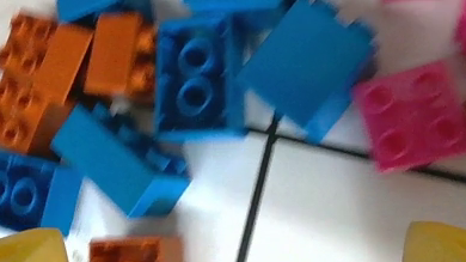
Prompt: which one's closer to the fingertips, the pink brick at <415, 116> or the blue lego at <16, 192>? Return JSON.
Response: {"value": "pink brick"}

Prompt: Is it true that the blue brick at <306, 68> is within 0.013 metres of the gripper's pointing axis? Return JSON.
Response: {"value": false}

